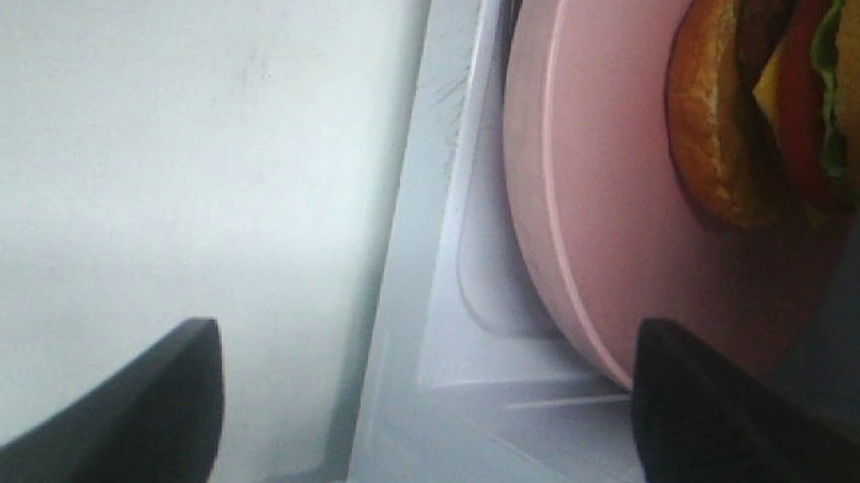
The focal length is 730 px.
What lateral offset separates the burger from the gripper's fingertips? Reply in plain English. -> The sideways correction needed to align the end effector with the burger is 113 mm right.
Does the pink plate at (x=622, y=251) lie left or right of the jaws? Reply in plain English. -> Measured against the claw, the pink plate lies right.
Compute the distance along the gripper's forward axis from the finger tips to the pink plate. Reply in plain English. -> The axial distance from the jaws to the pink plate is 134 mm.
